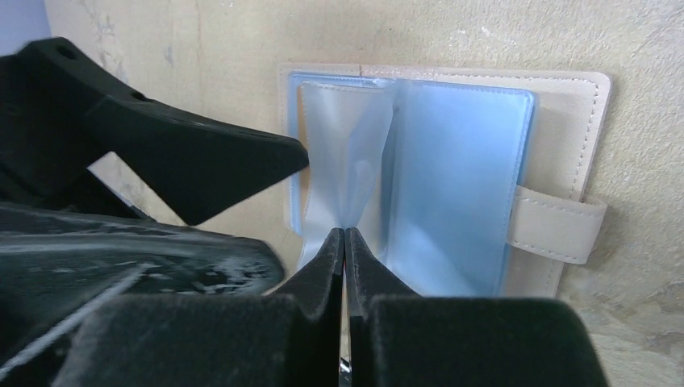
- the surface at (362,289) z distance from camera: 8.2 cm
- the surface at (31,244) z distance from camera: 7.9 cm
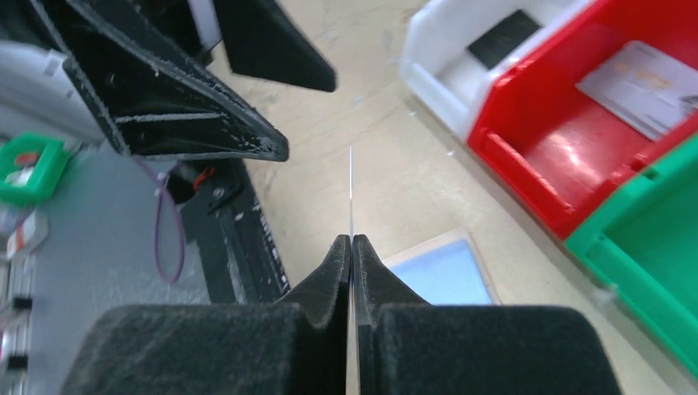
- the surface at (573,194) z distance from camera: 30.0 cm
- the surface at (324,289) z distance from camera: 8.6 cm
